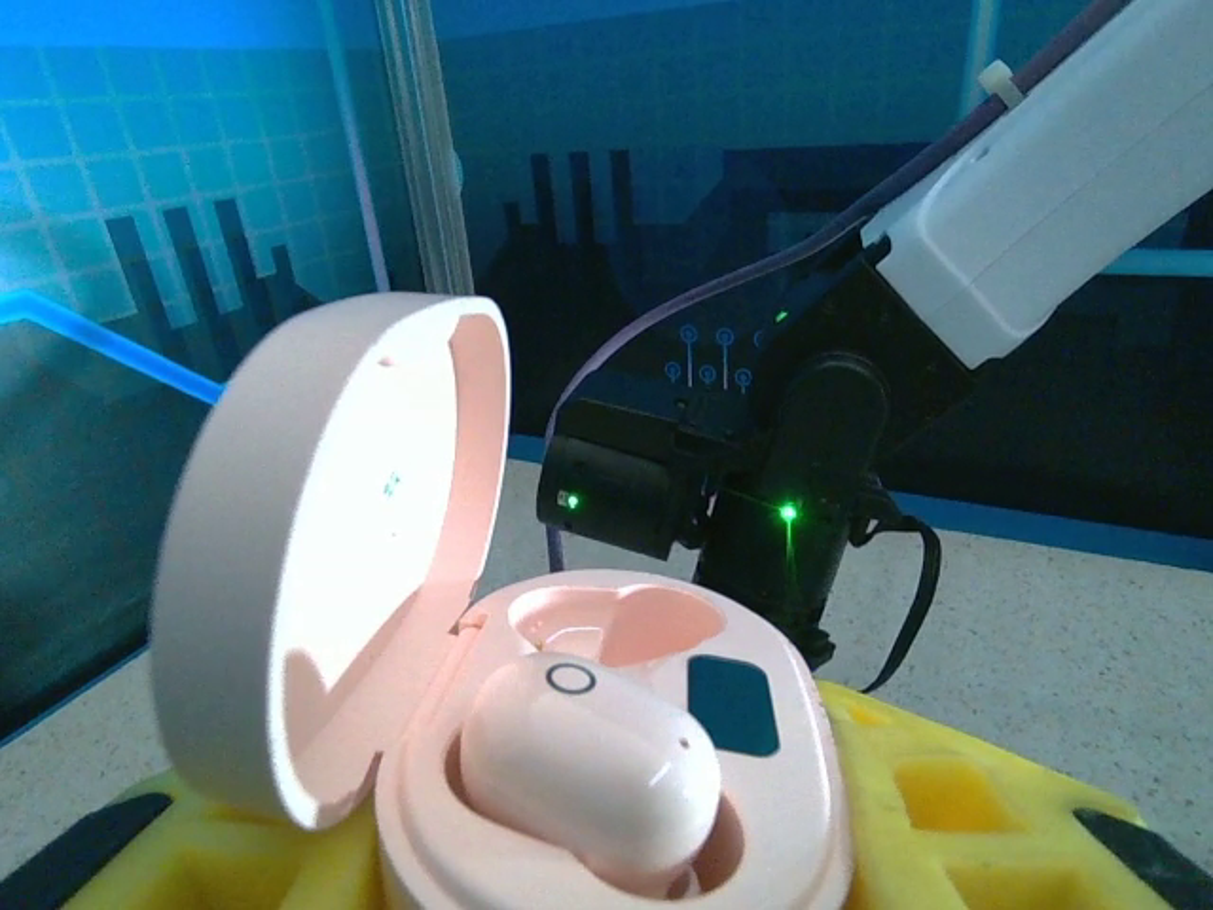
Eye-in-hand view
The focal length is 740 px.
Prompt: If x runs from the photo's left edge rightward, is the lid's x minus the glossy whitish earbud located at (579, 759)'s x negative?
Response: yes

Prompt: Does the lid lie within pixel columns width / 2 to width?
Response: no

Prompt: Would a line sliding down from the top of the photo reach the glossy whitish earbud located at (579, 759) before the lid?
Response: no

